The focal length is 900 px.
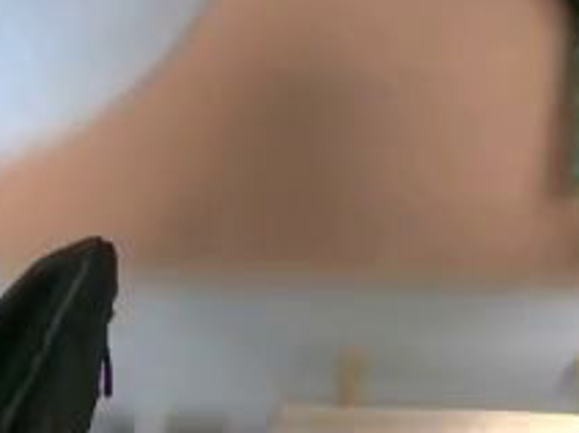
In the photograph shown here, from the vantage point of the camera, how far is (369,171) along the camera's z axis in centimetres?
22.7

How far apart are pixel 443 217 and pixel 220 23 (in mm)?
85

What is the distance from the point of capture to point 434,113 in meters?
0.232

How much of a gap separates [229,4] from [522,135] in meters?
0.090

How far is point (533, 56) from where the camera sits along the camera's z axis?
235 mm

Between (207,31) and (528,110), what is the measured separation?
90 millimetres

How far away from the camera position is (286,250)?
0.728 feet

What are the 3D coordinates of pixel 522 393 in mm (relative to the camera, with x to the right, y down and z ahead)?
(90, 68, 333)

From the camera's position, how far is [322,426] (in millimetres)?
336

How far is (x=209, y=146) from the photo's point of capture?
0.237 meters

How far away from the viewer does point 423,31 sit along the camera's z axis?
244 millimetres

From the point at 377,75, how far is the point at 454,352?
0.370 ft

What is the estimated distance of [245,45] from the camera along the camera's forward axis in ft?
0.819

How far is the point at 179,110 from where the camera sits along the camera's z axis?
0.798ft

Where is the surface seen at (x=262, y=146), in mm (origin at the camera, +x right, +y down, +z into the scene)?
(-6, -18, 235)

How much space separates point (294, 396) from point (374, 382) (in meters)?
0.048

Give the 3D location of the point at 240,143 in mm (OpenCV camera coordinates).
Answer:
(-12, -19, 236)
